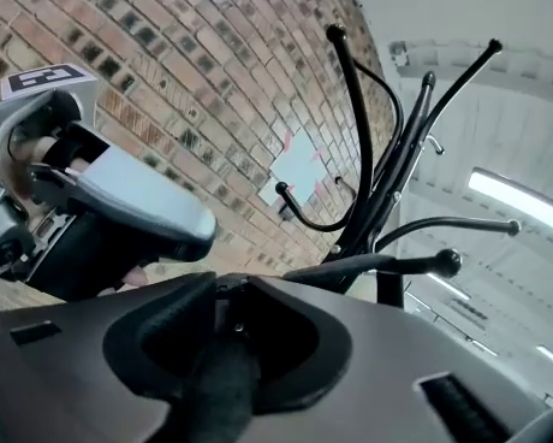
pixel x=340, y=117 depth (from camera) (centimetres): 77.0
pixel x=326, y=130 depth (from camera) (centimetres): 74.7
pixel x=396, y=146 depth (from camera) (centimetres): 21.7
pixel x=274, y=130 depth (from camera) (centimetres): 58.3
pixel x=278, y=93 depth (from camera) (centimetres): 52.2
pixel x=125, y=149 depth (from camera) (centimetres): 33.1
